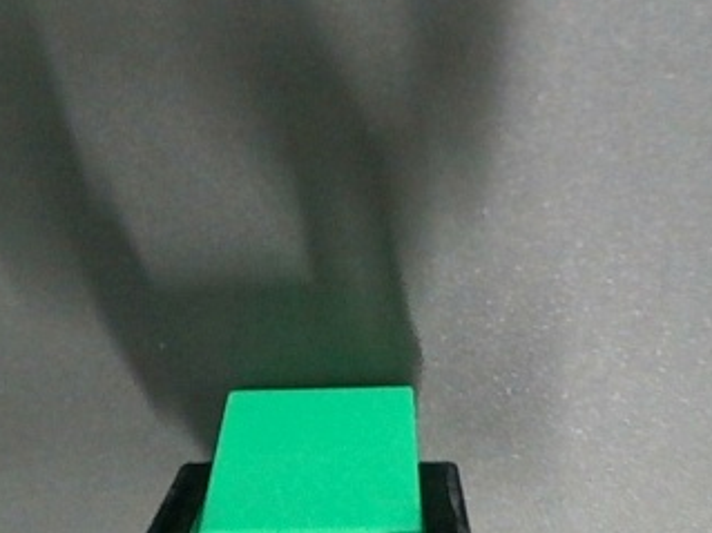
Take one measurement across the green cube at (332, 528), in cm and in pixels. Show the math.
True size: about 3.4 cm
Edge pixels: (201, 532), (420, 526)
Size in the image = sqrt((420 - 201)^2 + (532 - 526)^2) = 219 px
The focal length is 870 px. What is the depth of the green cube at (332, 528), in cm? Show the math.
Depth = focal length * true size / size in the image = 870 * 3.4 / 219 = 13.5 cm
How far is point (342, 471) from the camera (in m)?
0.144
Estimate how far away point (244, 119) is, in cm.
13.5
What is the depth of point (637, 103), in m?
0.135
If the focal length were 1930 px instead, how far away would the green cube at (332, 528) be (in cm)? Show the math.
Depth = focal length * true size / size in the image = 1930 * 3.4 / 219 = 30.0 cm
